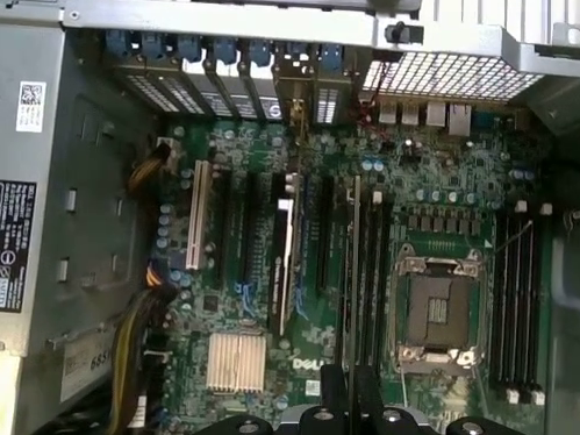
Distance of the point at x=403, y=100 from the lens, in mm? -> approx. 346 mm
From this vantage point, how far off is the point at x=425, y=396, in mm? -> approx. 361 mm
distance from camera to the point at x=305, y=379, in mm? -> approx. 366 mm
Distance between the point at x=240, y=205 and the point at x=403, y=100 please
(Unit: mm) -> approx. 154 mm
